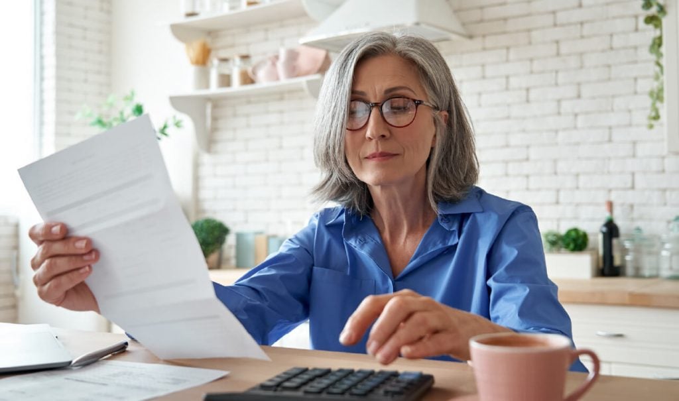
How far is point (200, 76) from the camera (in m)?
4.762
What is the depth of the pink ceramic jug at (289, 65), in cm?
427.0
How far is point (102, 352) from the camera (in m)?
1.358
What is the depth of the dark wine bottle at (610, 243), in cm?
349.0
